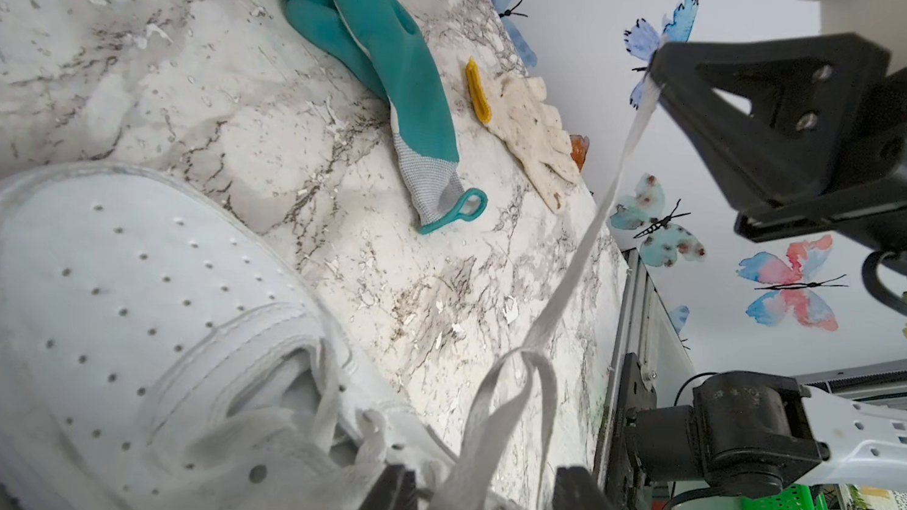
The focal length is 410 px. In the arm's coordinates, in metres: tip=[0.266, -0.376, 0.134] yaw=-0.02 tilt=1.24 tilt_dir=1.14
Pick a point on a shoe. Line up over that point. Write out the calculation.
Shoe: pixel (101, 322)
Spot straight below the gripper: (251, 508)
Gap right in the image ≈ -0.072 m
Gap up in the image ≈ 0.032 m
Image right, in the arm's axes = (cos(yaw), sin(yaw)) = (cos(-0.02), sin(-0.02)) = (1.000, -0.020)
Image up, in the arm's axes = (-sin(yaw), cos(yaw)) = (0.020, 1.000)
Move = gap right × image right + gap up × image up = -0.072 × (1.000, -0.020) + 0.032 × (0.020, 1.000) = (-0.071, 0.033) m
New position = tip + move = (0.266, -0.376) + (-0.071, 0.033) = (0.195, -0.343) m
Distance to move = √((-0.071)² + 0.033²) = 0.078 m
Lined up before moving (within 0.02 m)? 0.078 ≥ 0.02, so no
